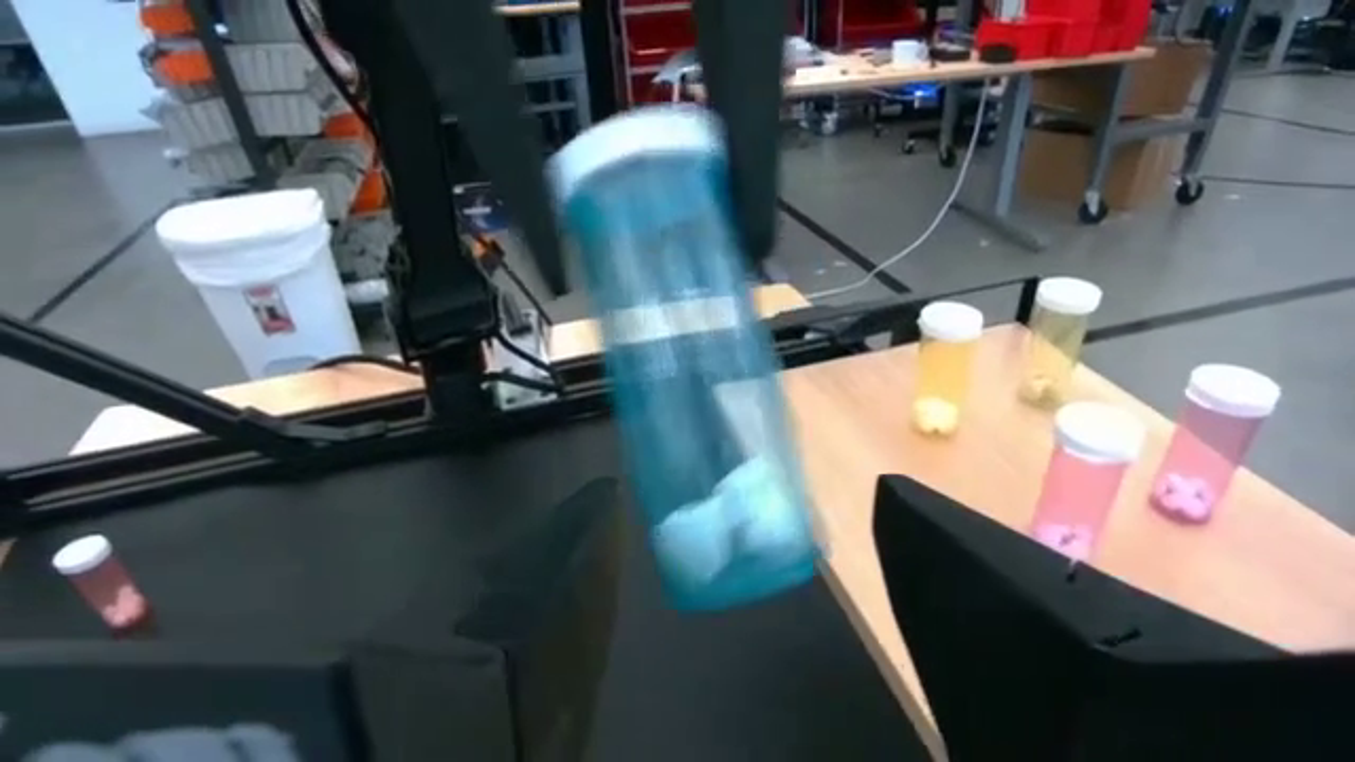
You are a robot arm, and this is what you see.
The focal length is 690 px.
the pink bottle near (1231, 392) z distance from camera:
25 cm
